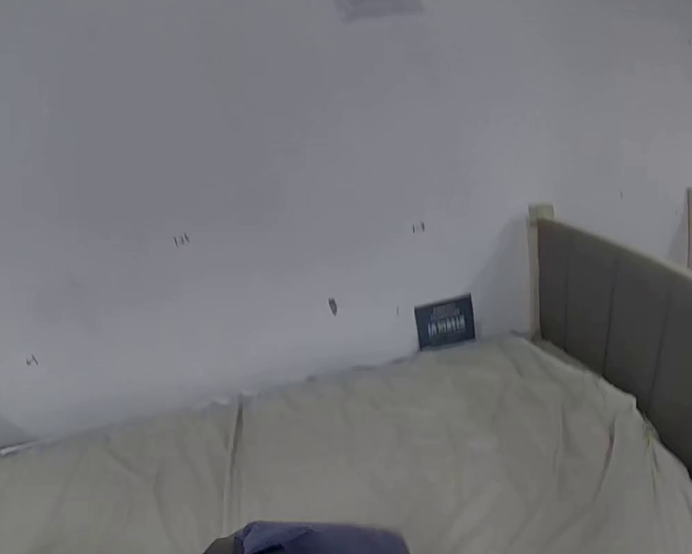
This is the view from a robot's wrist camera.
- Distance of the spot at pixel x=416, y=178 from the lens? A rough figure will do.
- About 1038 mm.
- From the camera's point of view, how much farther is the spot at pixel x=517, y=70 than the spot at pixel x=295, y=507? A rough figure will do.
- 378 mm farther.
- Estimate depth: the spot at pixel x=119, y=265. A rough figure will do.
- Close to 968 mm.
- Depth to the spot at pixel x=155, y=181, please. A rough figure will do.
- 935 mm from the camera.
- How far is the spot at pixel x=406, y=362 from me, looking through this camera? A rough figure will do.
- Approximately 1062 mm.
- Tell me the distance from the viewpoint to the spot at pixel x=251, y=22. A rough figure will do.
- I'd estimate 877 mm.
